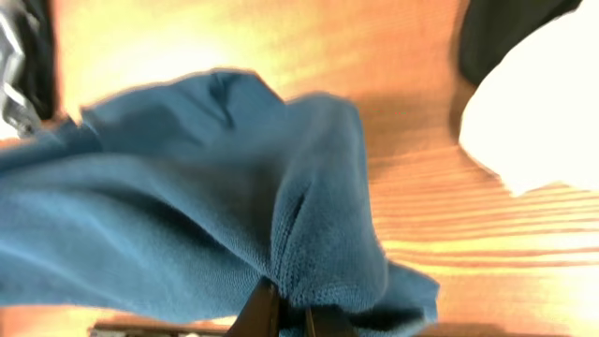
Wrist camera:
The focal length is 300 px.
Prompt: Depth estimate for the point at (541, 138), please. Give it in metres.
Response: 0.26 metres.

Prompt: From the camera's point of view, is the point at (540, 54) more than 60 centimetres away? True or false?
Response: False.

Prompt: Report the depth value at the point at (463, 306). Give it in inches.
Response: 14 inches.

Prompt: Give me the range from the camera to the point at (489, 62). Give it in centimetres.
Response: 29 centimetres.

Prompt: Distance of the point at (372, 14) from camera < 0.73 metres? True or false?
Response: True.

